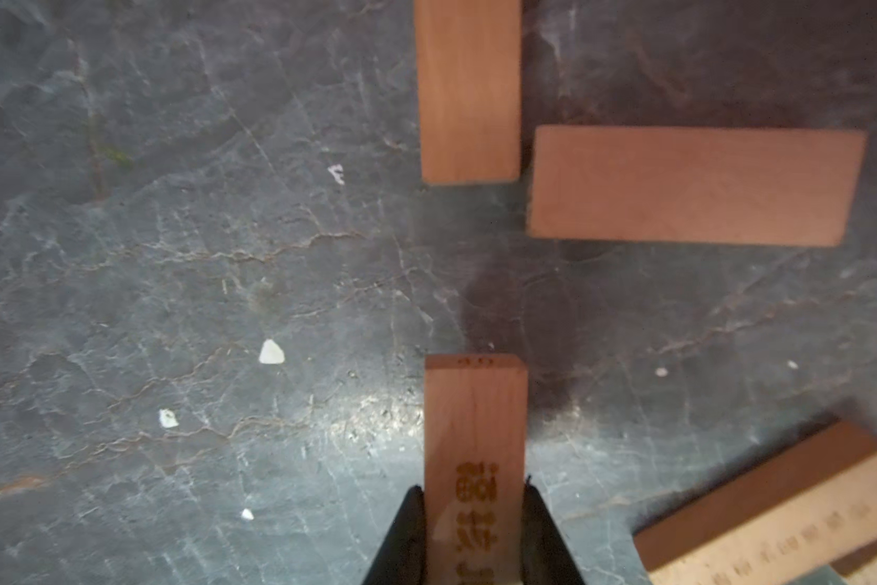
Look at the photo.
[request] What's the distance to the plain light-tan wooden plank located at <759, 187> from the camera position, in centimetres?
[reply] 8.5 centimetres
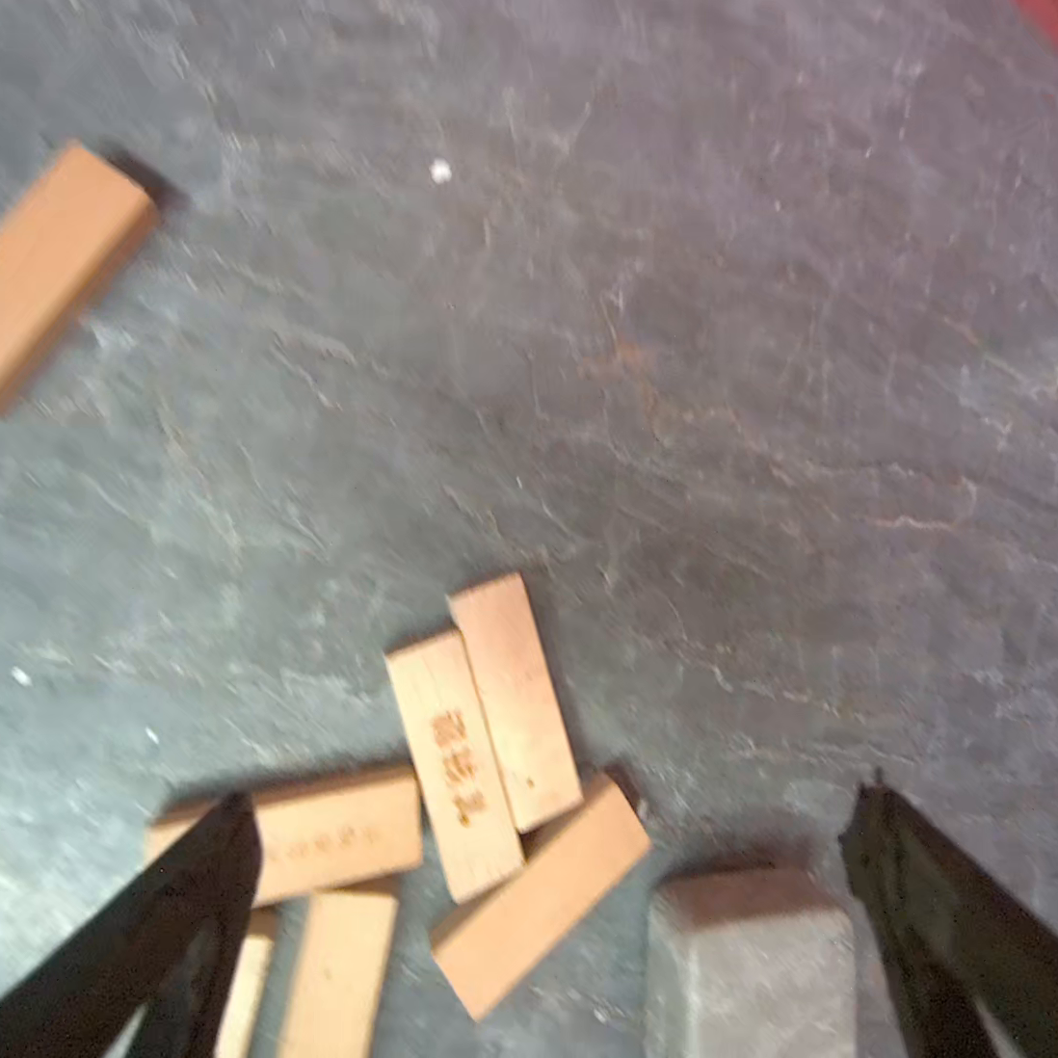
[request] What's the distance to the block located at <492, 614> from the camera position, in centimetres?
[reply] 21.9 centimetres
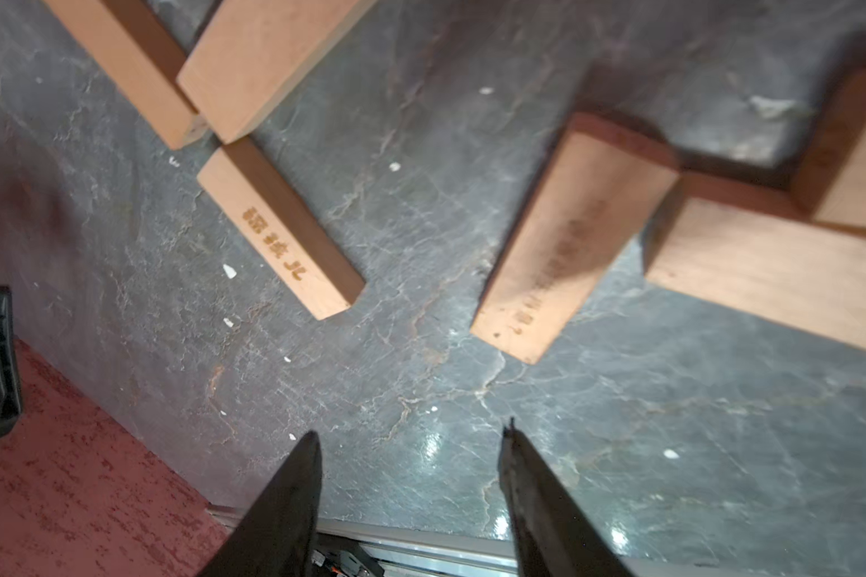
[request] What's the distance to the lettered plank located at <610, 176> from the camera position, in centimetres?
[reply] 8.9 centimetres
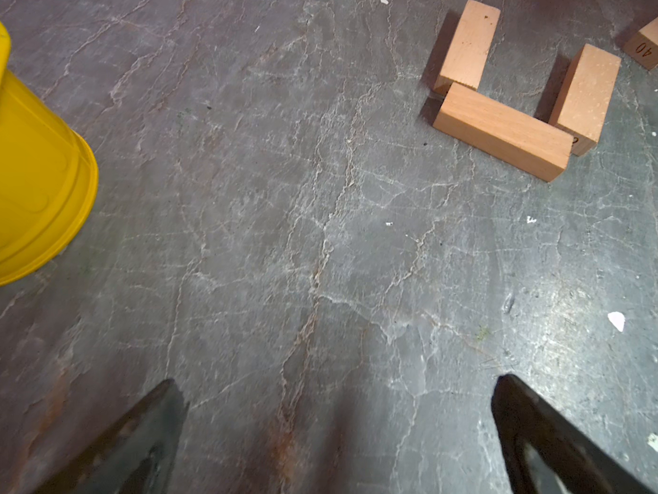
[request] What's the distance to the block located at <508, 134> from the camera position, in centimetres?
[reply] 18.6 centimetres
